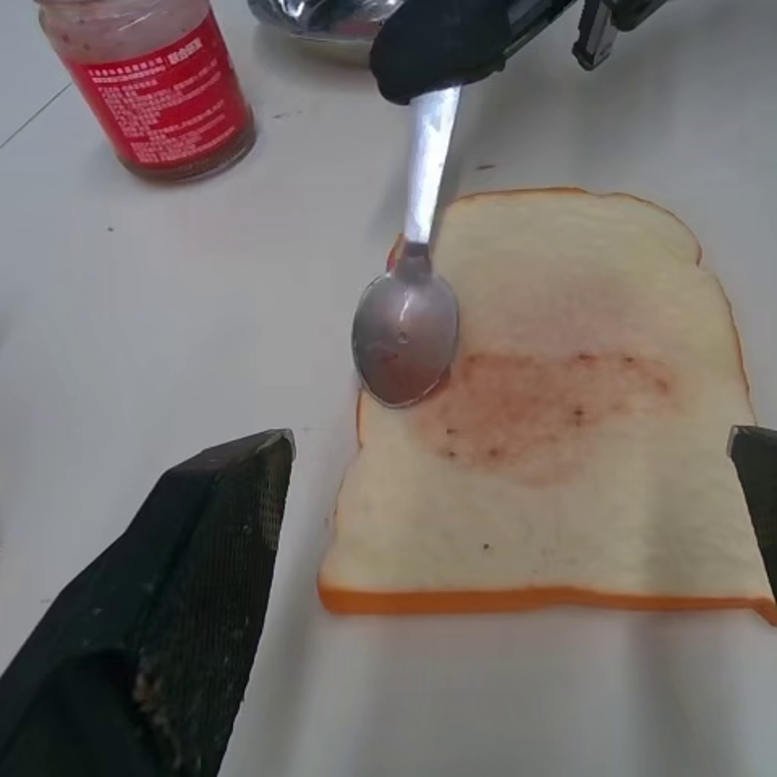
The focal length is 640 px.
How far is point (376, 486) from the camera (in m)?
0.15
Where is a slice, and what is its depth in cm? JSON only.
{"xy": [562, 476], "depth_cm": 15.0}
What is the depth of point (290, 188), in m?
0.24
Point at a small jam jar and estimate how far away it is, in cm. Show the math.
Position in the image: (148, 63)
Opposite edges: (87, 101), (225, 48)
Apparent size = √((225 - 87)² + (101 - 48)²) = 148 px
Real size ≈ 5.2 cm
Depth = focal length × real size / apparent size = 640 × 5.2 / 148 = 22.5 cm
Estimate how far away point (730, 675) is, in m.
0.13
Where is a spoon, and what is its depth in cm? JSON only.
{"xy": [407, 314], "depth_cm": 18.1}
